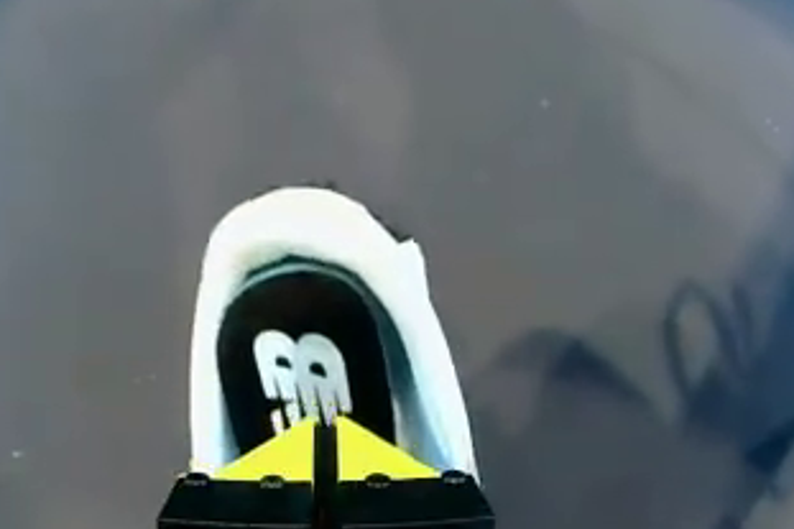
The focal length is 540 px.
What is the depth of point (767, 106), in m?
0.257
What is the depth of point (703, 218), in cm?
24.5
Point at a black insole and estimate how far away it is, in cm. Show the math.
Pixel: (299, 341)
Endpoints: (218, 363), (381, 352)
Apparent span = √((381 - 218)² + (363 - 352)²) = 163 px
True span ≈ 5.5 cm
Depth = focal length · true span / apparent span = 540 · 5.5 / 163 = 18.2 cm
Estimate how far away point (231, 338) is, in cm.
17.2
